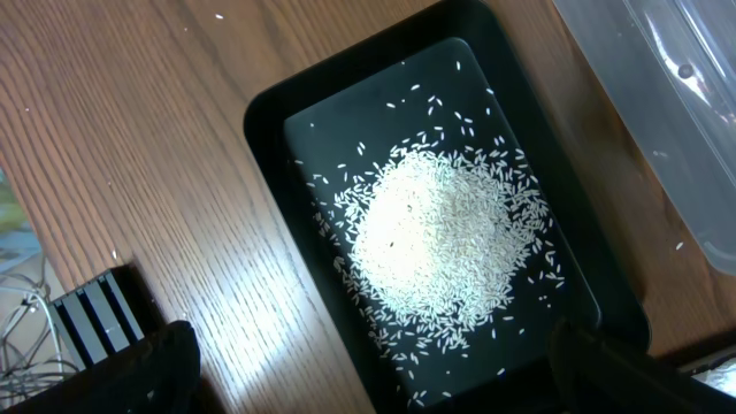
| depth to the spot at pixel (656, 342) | 27.6cm |
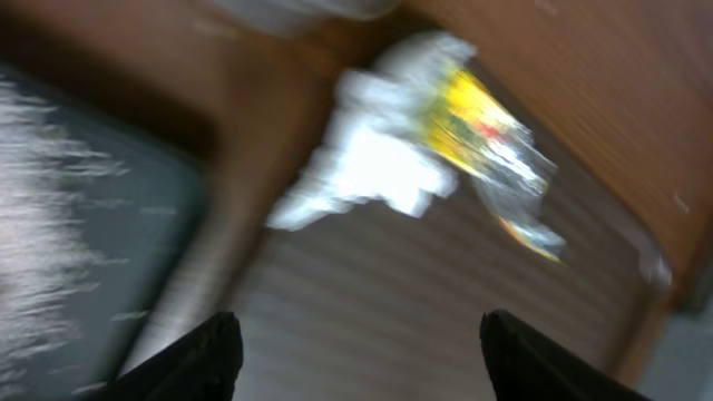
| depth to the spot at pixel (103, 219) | 18.3cm |
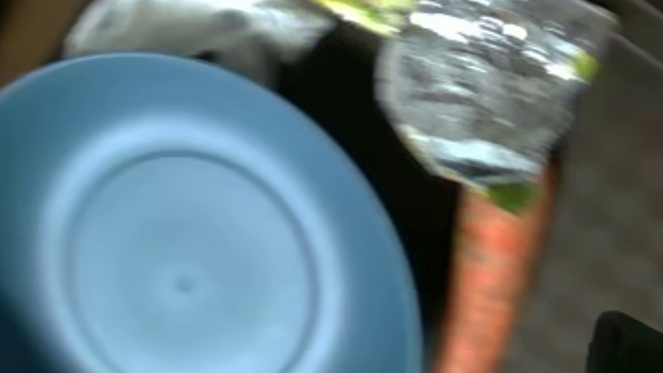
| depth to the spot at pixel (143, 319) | 27.6cm |
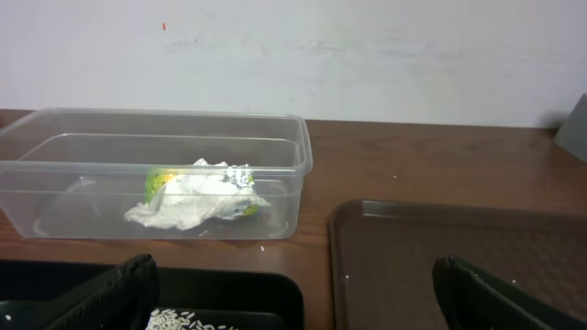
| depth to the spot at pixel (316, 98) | 60.4cm |
